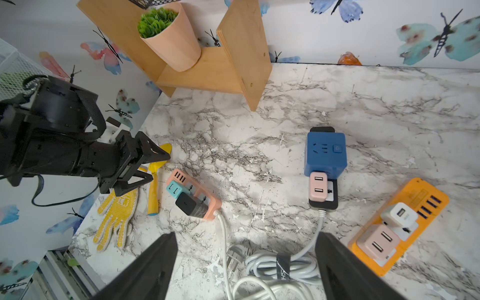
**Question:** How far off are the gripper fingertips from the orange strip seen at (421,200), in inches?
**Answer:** 13.0

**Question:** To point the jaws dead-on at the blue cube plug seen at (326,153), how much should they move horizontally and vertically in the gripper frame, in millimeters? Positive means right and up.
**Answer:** (+139, -43)

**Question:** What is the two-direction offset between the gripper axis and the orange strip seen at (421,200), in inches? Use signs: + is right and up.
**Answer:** (+11.1, -3.8)

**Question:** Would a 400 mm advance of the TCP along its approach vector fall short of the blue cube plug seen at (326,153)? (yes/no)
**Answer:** no

